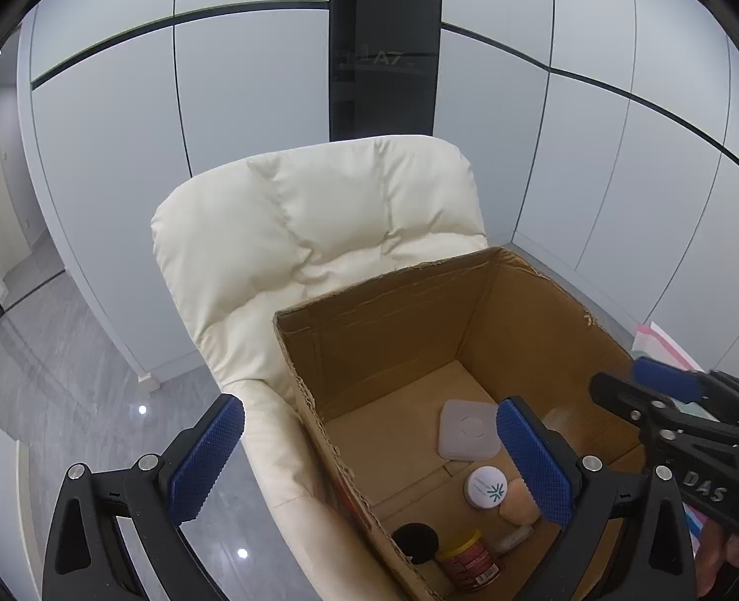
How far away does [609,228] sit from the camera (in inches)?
41.07

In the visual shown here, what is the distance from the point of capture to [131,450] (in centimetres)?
65.8

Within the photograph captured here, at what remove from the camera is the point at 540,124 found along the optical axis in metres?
1.138

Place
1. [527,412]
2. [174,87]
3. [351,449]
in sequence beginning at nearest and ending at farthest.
1. [527,412]
2. [351,449]
3. [174,87]

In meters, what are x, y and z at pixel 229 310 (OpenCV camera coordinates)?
(-0.161, 0.011, 0.321)

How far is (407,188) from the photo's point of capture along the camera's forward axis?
45.0 centimetres

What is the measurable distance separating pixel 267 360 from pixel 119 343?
0.747m

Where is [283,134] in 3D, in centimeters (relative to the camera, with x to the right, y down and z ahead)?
(-21.6, -42.2, 66.2)

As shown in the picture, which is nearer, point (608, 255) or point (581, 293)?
point (608, 255)

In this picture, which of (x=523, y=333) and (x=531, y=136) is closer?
(x=523, y=333)

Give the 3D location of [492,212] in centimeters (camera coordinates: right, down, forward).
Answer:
(60.3, -43.4, 135.1)

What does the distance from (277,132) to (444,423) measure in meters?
0.726

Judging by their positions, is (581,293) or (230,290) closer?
(230,290)

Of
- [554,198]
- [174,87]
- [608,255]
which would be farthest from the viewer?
[554,198]

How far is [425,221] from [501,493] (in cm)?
41.3

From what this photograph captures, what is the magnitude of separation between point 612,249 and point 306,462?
4.937 feet

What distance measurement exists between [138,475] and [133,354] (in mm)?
983

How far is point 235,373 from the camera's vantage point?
31.5 centimetres

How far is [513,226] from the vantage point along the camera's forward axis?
5.017 ft

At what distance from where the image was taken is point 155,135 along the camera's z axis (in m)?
0.475

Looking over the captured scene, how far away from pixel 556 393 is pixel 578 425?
0.053 meters

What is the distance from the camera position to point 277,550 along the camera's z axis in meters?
0.525

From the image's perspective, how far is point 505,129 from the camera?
1046mm
